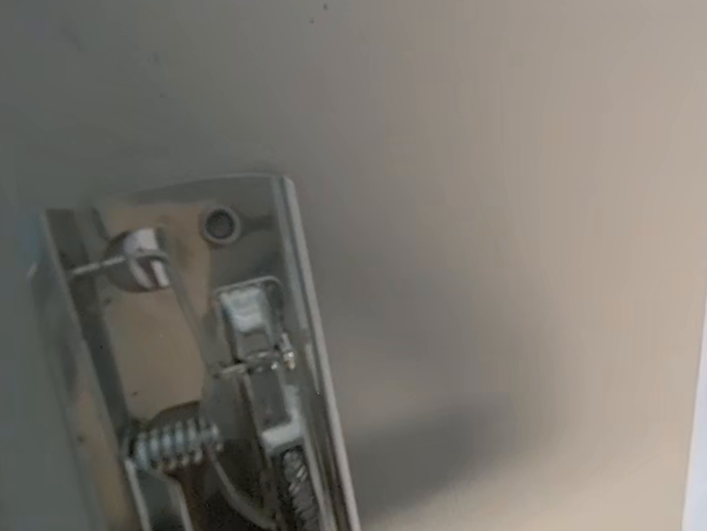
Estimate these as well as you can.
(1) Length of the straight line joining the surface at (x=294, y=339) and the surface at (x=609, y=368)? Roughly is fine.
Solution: 7 cm
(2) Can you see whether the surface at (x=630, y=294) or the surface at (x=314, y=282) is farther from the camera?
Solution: the surface at (x=630, y=294)
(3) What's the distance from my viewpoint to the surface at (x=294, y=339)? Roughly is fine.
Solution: 11 cm
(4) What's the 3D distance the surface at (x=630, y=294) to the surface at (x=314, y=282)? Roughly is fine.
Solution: 7 cm
